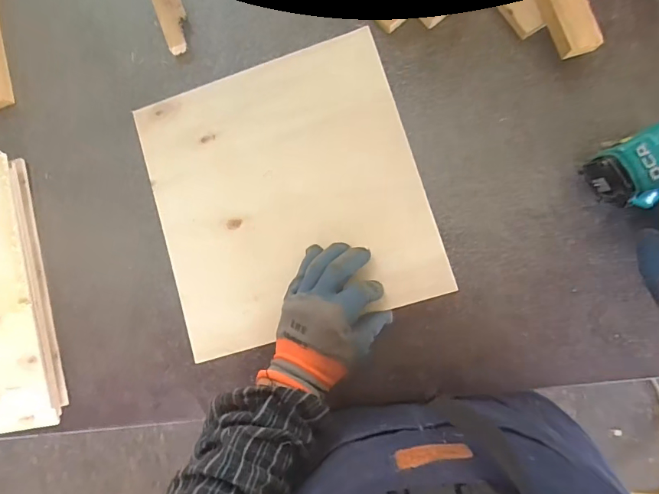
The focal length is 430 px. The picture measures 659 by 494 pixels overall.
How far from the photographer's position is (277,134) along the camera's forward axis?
52.4 centimetres

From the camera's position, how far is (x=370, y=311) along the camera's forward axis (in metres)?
0.468

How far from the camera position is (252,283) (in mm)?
507

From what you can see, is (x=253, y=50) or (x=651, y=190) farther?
(x=253, y=50)

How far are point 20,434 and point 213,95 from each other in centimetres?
51.2

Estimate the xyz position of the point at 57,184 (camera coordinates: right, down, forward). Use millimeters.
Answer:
(-360, -82, 541)

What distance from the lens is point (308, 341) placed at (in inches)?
17.07

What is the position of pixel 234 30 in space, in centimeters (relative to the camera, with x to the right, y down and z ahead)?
(-12.2, -27.8, 53.9)

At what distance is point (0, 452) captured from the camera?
4.243 feet

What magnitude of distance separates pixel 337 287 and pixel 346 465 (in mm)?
165

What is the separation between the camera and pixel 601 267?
0.509m

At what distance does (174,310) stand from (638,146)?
0.545 metres

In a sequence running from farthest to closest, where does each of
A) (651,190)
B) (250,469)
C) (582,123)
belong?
(582,123) → (651,190) → (250,469)

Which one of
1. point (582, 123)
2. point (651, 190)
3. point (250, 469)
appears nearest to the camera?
point (250, 469)

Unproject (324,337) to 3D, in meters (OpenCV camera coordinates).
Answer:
(-0.005, 0.090, 0.423)

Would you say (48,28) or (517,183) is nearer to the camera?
(517,183)

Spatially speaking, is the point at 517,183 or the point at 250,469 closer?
the point at 250,469

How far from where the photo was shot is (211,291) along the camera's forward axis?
508mm

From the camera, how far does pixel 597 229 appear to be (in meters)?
0.509

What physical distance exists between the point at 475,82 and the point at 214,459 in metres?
0.496

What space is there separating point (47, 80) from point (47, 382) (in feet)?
1.306

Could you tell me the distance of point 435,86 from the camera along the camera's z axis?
0.530 metres

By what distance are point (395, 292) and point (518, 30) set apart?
34.5 centimetres
